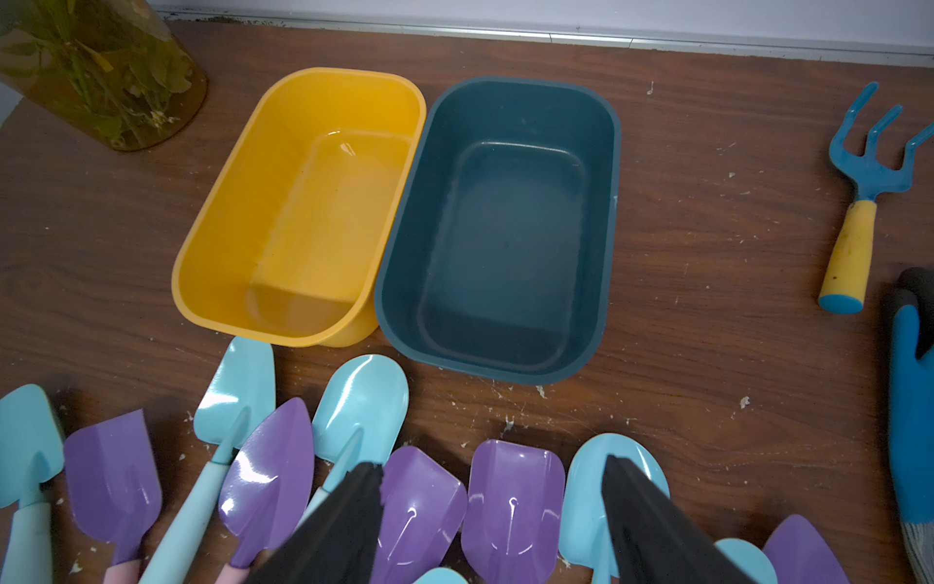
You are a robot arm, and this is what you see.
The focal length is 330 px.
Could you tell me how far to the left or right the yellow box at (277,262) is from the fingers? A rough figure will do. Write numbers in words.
left: twenty-one centimetres
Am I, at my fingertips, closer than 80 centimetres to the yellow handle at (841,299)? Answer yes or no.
yes
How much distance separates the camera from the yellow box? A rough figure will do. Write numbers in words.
thirty-three centimetres
